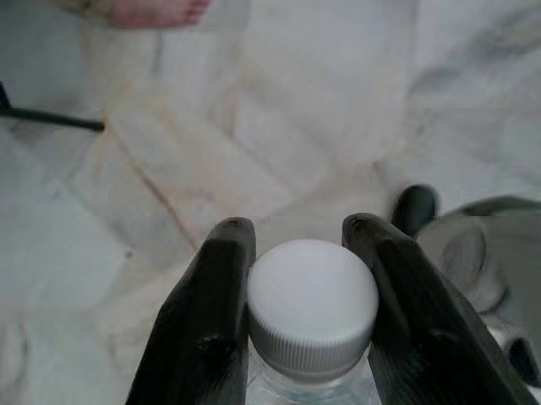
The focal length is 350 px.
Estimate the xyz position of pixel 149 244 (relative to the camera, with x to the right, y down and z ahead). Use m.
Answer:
(-0.270, 0.099, 0.743)

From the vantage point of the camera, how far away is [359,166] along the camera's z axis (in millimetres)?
653

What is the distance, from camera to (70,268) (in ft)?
2.661

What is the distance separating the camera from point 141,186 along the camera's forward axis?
2.483 feet

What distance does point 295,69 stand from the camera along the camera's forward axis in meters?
0.685

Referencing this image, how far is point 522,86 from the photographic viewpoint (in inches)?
23.62

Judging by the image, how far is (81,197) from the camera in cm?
80.9

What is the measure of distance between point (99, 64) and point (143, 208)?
38.4cm

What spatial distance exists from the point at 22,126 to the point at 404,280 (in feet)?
3.436

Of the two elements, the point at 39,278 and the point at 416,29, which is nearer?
the point at 416,29

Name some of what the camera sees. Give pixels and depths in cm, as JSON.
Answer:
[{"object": "white ribbed screw cap", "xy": [311, 305], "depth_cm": 6.8}, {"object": "pale marble-tiled floor", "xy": [280, 126], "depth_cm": 68.3}]

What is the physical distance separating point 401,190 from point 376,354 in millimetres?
603

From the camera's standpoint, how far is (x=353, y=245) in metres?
0.089

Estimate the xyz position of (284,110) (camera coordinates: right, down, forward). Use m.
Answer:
(0.023, -0.178, 0.684)

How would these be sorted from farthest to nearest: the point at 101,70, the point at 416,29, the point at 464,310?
the point at 101,70 > the point at 416,29 > the point at 464,310

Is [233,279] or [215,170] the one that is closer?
[233,279]

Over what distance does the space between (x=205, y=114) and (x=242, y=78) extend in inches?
4.18

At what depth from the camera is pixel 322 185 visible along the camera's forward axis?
0.666m
